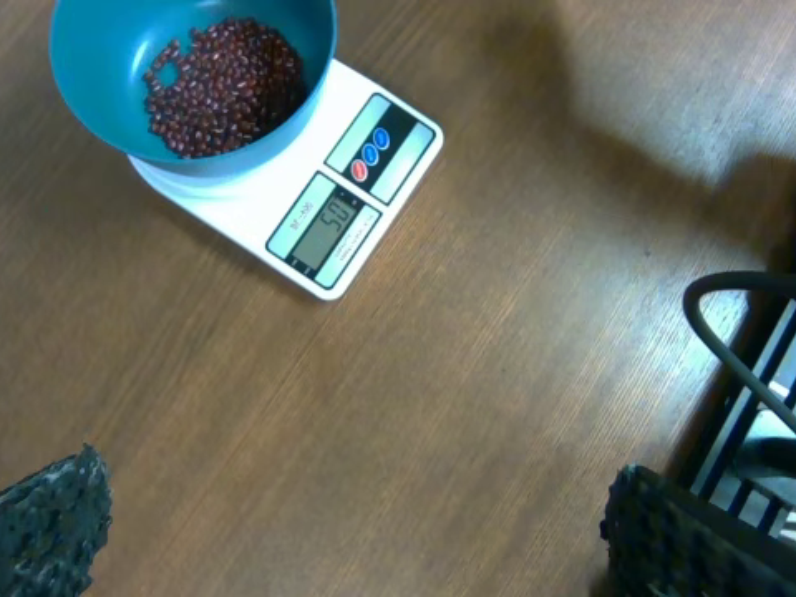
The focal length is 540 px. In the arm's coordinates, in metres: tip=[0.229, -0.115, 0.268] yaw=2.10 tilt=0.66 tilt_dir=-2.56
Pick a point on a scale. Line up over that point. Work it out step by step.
Scale: pixel (305, 209)
Spot straight below the gripper: (381, 431)
Error right in the image ≈ -0.053 m
Error up in the image ≈ 0.151 m
Image right, in the arm's axes = (cos(yaw), sin(yaw)) = (cos(2.10), sin(2.10)) = (-0.505, 0.863)
Image up, in the arm's axes = (-sin(yaw), cos(yaw)) = (-0.863, -0.505)
Move = error right × image right + error up × image up = -0.053 × (-0.505, 0.863) + 0.151 × (-0.863, -0.505) = (-0.104, -0.122) m
Target = tip + move = (0.229, -0.115) + (-0.104, -0.122) = (0.125, -0.237) m
Distance to move = √((-0.104)² + (-0.122)²) = 0.160 m
Already lined up (within 0.02 m)? 0.160 ≥ 0.02, so no
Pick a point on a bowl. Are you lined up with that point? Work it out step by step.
Bowl: pixel (110, 33)
Spot straight below the gripper: (381, 431)
Error right in the image ≈ -0.176 m
Error up in the image ≈ 0.254 m
Image right, in the arm's axes = (cos(yaw), sin(yaw)) = (cos(2.10), sin(2.10)) = (-0.505, 0.863)
Image up, in the arm's axes = (-sin(yaw), cos(yaw)) = (-0.863, -0.505)
Move = error right × image right + error up × image up = -0.176 × (-0.505, 0.863) + 0.254 × (-0.863, -0.505) = (-0.130, -0.280) m
Target = tip + move = (0.229, -0.115) + (-0.130, -0.280) = (0.099, -0.395) m
Distance to move = √((-0.130)² + (-0.280)²) = 0.309 m
Lined up (within 0.02 m)? 0.309 ≥ 0.02, so no
